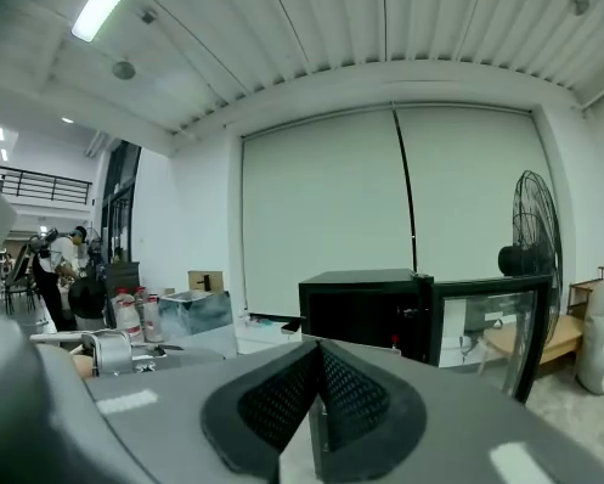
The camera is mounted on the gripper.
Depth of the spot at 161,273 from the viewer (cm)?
243.9 centimeters
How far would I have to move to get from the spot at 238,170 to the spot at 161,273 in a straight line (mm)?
1914 millimeters
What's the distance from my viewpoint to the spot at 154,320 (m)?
1.822 meters
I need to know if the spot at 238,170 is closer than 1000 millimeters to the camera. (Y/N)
N
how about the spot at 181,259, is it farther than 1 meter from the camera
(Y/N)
Y
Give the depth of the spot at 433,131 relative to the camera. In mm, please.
1462 millimeters
